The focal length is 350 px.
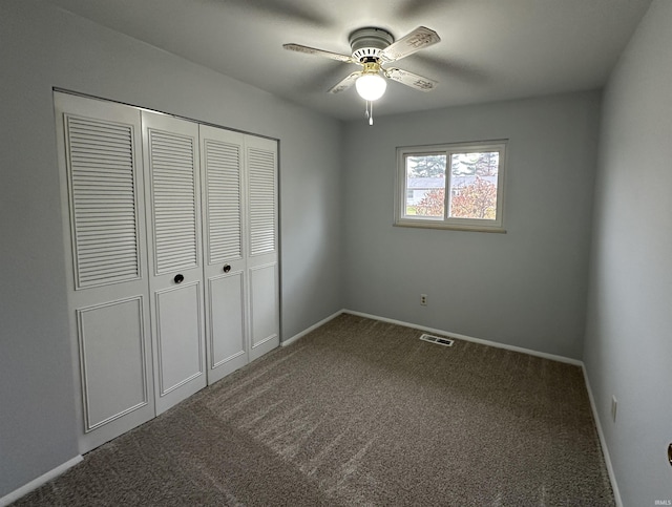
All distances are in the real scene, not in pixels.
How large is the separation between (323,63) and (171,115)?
1107 mm

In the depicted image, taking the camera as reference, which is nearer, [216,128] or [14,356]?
[14,356]

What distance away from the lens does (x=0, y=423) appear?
1676 millimetres

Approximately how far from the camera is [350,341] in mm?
3734

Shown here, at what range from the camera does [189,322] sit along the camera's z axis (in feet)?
8.63

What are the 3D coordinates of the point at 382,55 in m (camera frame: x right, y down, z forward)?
(0.26, -1.09, 1.91)

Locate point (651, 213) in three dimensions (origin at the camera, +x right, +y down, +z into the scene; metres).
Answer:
(1.40, -0.18, 1.54)

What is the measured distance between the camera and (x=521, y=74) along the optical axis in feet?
8.47

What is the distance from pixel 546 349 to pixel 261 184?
10.3 feet

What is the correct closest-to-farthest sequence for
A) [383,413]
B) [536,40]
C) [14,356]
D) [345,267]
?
[14,356] → [536,40] → [383,413] → [345,267]

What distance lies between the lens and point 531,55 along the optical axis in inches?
88.6

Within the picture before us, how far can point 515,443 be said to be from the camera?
218 cm

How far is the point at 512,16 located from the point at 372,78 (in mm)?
760

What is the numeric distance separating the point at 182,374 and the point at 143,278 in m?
0.82

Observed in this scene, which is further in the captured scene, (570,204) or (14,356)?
(570,204)

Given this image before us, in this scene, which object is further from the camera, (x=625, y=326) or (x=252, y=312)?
(x=252, y=312)

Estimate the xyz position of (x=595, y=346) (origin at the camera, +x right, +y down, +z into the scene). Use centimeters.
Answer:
(195, 70, 260)

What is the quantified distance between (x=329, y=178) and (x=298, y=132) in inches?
29.0

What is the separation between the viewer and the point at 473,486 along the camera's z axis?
1.85 metres

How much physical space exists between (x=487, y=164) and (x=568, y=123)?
73cm

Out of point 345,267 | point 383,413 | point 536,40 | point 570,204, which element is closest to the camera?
point 536,40

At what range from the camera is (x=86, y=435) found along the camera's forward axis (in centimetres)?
205

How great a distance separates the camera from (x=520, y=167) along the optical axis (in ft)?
10.8
